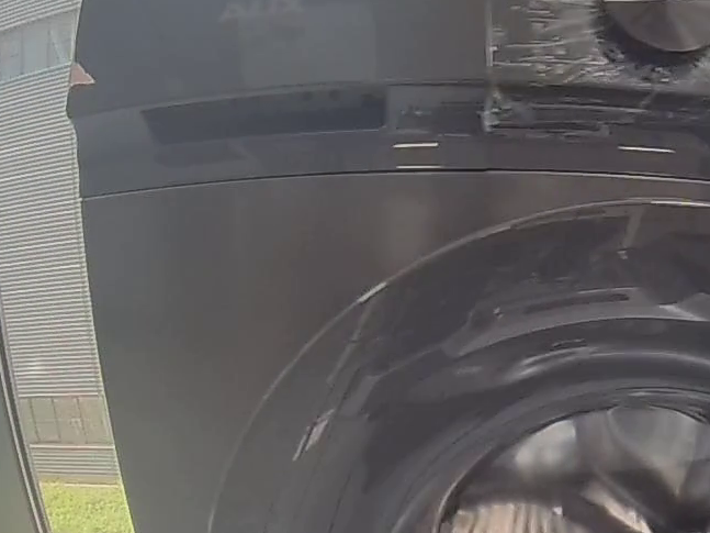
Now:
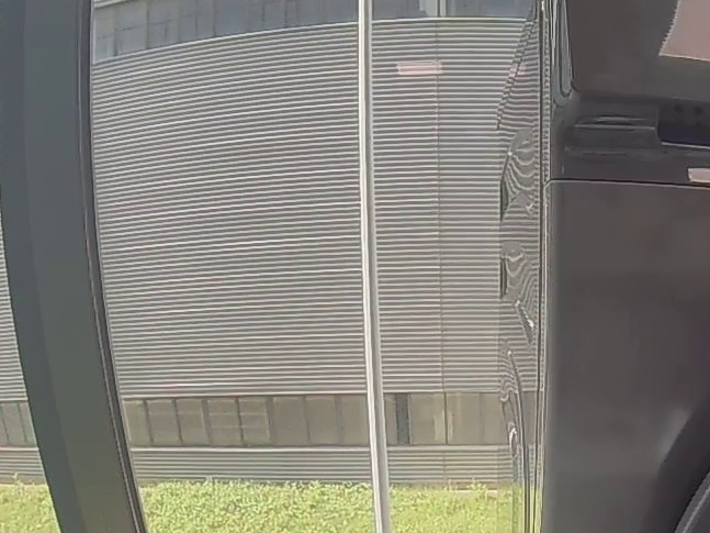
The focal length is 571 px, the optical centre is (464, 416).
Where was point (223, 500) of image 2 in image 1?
[119, 496]
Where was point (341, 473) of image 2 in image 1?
hidden
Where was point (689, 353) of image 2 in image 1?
[218, 358]
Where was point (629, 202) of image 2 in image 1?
[136, 212]
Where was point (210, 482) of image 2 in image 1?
[110, 479]
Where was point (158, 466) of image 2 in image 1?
[60, 462]
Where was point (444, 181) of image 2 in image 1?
hidden
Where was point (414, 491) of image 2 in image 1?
hidden
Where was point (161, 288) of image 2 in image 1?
[47, 293]
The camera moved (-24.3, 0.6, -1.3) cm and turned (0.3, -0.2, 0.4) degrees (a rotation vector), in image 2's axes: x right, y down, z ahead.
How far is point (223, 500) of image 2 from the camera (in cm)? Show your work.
In image 1: (119, 496)
Lens distortion: too large to triangulate
Estimated depth ~ 105.4 cm
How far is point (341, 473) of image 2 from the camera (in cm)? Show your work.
In image 1: hidden, so can't triangulate
Estimated depth ~ 103.5 cm
